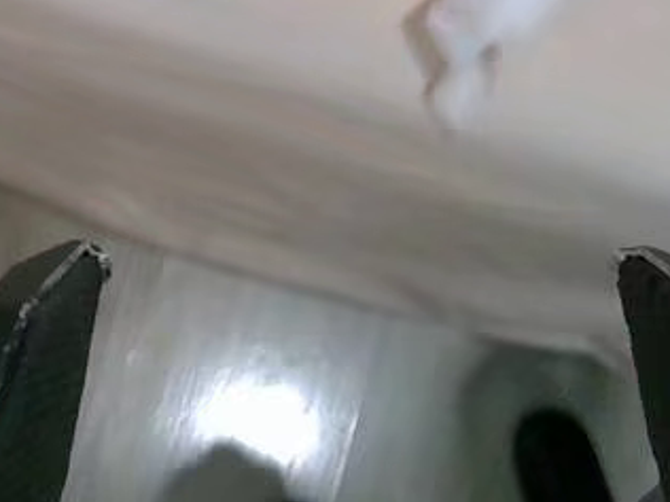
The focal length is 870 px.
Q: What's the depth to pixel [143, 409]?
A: 27 in
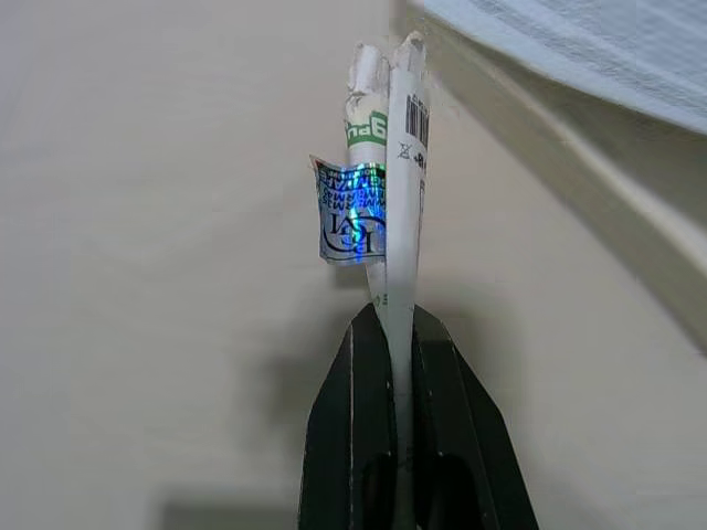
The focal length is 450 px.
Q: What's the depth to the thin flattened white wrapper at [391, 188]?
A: 4 in
